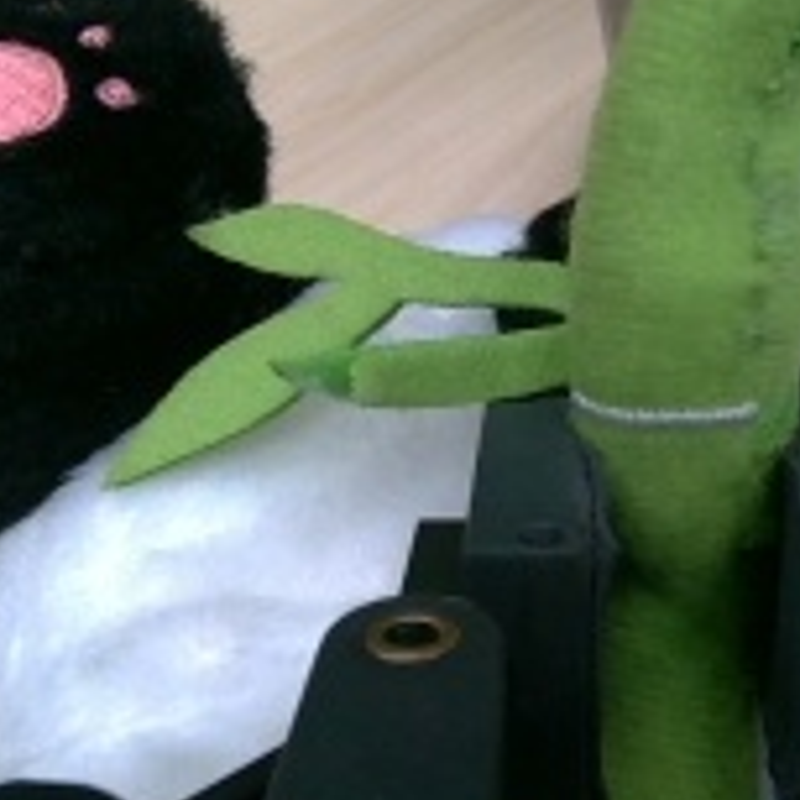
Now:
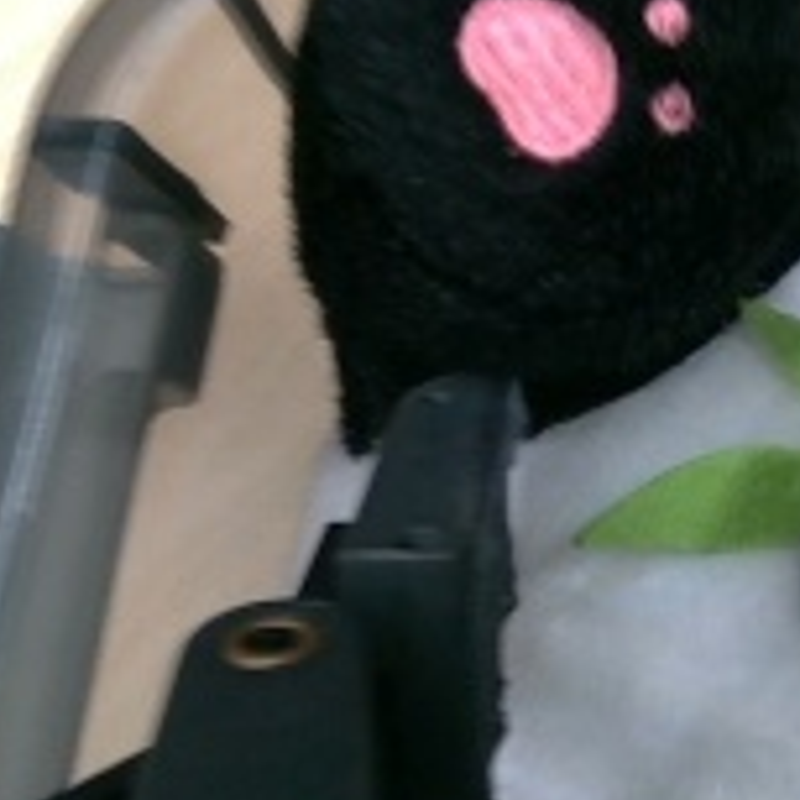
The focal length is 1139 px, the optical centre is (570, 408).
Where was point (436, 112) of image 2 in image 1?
moved
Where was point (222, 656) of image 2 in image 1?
on the gripper
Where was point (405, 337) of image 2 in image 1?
on the gripper
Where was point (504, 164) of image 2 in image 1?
moved
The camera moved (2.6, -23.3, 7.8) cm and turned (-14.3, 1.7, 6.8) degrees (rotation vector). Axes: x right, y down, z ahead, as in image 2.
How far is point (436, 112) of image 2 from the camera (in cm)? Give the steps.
Same point in image 1: it moved, so can't triangulate
Depth ≈ 8.2 cm
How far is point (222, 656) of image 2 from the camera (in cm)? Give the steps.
Same point in image 1: it moves with the camera, so can't triangulate
Depth ≈ 6.6 cm
